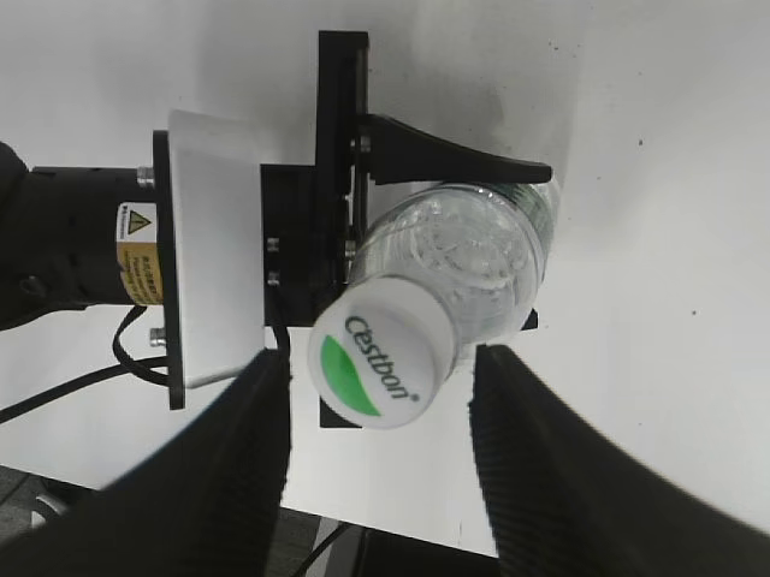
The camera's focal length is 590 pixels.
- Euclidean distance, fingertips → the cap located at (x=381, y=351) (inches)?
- 0.3 in
